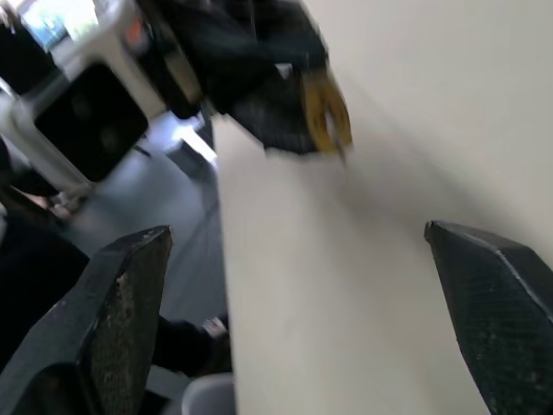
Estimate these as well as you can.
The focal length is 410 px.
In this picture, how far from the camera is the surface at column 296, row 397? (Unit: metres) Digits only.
0.226
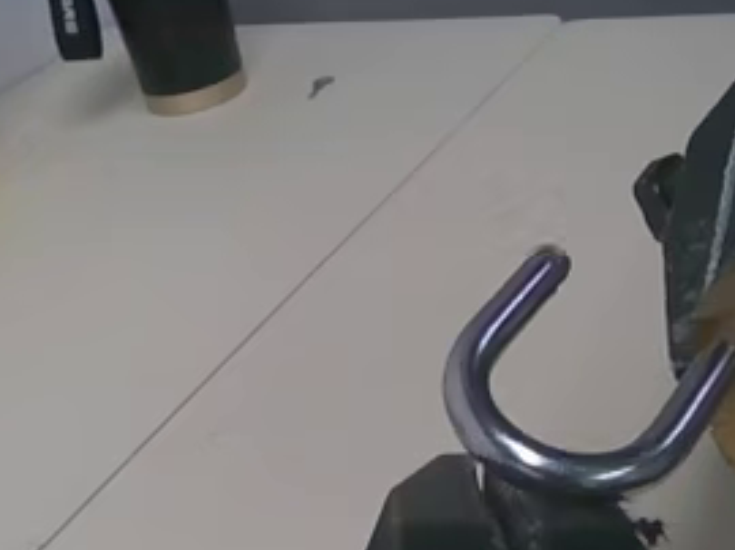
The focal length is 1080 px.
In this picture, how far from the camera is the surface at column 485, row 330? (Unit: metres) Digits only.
0.101
